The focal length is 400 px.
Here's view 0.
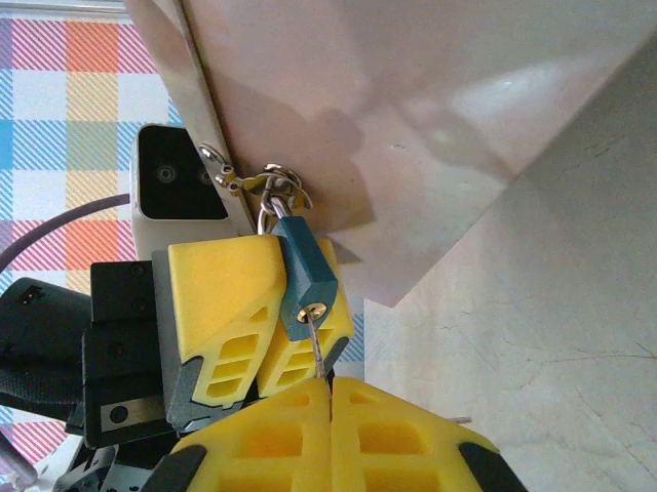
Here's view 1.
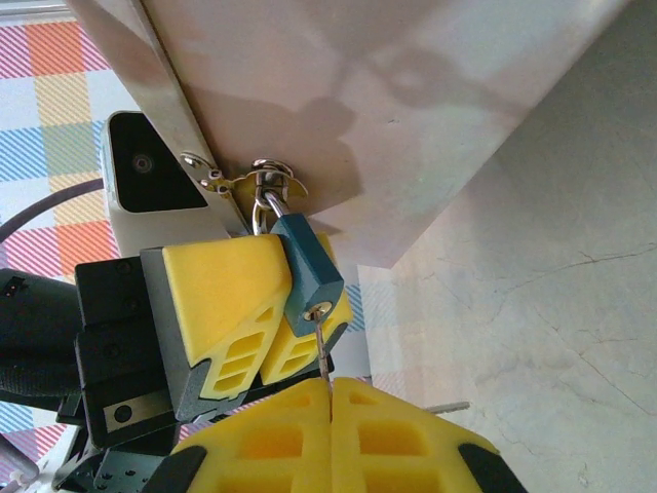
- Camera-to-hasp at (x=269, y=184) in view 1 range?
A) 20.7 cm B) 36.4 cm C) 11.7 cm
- C) 11.7 cm
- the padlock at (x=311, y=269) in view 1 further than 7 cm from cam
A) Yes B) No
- A) Yes
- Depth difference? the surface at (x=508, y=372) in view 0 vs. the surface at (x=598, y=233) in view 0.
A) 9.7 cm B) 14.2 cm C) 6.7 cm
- C) 6.7 cm
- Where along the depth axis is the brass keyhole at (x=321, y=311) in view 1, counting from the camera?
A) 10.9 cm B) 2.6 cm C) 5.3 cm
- A) 10.9 cm
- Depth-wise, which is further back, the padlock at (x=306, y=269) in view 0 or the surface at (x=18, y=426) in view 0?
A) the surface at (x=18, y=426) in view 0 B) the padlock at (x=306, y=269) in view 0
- A) the surface at (x=18, y=426) in view 0
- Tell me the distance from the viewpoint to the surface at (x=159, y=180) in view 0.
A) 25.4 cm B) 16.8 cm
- B) 16.8 cm
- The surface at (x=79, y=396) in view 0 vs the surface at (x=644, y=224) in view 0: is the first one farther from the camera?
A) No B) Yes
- B) Yes
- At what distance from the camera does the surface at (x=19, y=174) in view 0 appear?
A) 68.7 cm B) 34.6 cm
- A) 68.7 cm
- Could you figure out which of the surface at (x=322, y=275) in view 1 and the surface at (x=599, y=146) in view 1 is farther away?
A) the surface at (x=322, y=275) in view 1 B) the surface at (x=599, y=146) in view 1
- B) the surface at (x=599, y=146) in view 1
